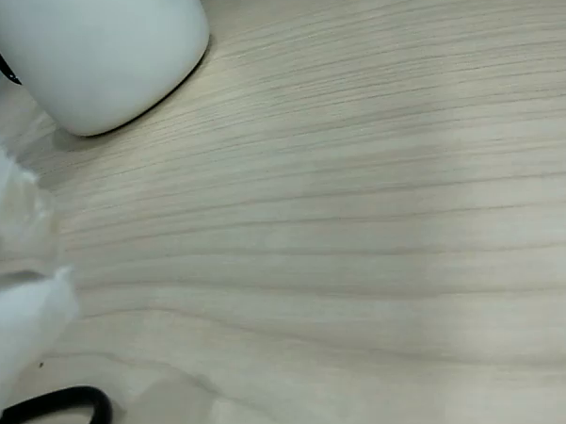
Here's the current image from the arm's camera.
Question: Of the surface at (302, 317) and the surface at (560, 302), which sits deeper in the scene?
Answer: the surface at (302, 317)

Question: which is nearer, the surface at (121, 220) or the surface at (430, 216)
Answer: the surface at (430, 216)

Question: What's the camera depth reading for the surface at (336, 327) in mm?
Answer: about 101 mm

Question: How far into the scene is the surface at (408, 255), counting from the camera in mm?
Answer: about 105 mm

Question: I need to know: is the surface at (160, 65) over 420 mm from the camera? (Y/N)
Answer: N

